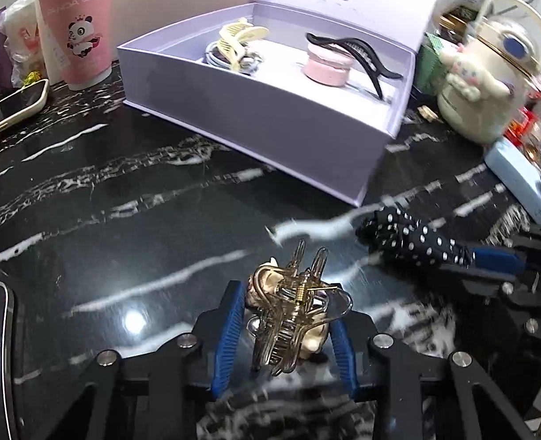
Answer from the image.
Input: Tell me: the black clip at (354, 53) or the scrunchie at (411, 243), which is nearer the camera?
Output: scrunchie
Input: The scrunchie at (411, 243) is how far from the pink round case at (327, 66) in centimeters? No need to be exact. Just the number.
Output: 20
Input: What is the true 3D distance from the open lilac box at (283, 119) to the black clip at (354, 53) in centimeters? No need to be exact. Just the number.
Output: 16
